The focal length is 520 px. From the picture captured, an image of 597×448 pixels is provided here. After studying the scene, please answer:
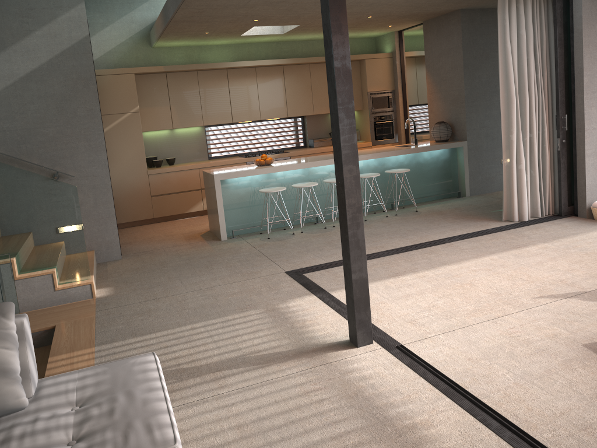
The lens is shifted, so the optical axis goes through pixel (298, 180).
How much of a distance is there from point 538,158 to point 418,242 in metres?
2.01

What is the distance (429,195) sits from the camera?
8.17 metres

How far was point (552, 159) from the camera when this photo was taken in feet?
21.5

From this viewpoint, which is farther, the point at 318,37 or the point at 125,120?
the point at 318,37

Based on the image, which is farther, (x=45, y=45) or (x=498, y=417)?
(x=45, y=45)

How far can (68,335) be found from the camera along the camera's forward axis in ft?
13.8

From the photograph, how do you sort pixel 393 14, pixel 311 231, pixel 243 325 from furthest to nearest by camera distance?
pixel 393 14, pixel 311 231, pixel 243 325

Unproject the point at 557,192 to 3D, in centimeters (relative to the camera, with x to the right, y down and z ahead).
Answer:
(334, 16, 663)

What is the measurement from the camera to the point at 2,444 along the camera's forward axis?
6.88ft

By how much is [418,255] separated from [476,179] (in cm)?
337

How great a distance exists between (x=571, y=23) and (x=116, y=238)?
6162 millimetres

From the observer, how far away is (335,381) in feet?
10.2

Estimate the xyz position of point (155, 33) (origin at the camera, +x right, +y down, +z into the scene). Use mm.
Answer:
(-2272, -2336, 8180)

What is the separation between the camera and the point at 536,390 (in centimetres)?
285

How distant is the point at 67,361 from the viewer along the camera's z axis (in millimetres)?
3723

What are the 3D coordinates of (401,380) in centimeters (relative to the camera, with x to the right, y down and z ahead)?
(61, 118, 305)

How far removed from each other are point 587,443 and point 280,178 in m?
5.36

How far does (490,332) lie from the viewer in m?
3.60

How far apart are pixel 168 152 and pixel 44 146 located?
10.5 ft

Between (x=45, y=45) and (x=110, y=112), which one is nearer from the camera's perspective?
(x=45, y=45)

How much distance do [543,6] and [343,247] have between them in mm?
4660

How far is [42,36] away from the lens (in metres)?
5.96

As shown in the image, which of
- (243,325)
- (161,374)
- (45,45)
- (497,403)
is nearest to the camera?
(161,374)
